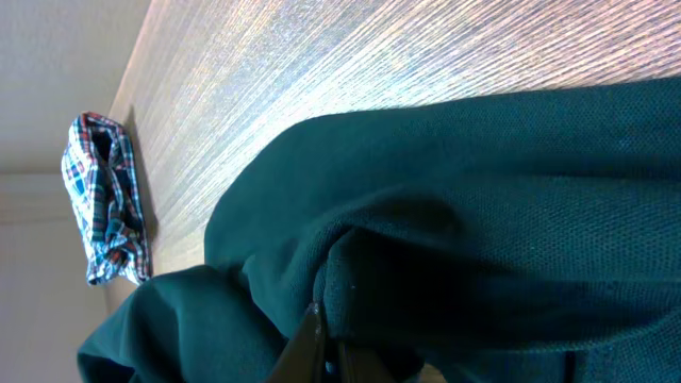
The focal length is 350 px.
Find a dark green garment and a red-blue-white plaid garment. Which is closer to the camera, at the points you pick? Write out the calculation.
Dark green garment: pixel (469, 218), depth ≈ 11.3 cm
Red-blue-white plaid garment: pixel (98, 161), depth ≈ 46.6 cm
Comparison: 11.3 < 46.6
Closer to the camera: dark green garment
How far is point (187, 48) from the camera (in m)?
0.339
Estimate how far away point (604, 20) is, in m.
0.107
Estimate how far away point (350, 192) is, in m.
0.172
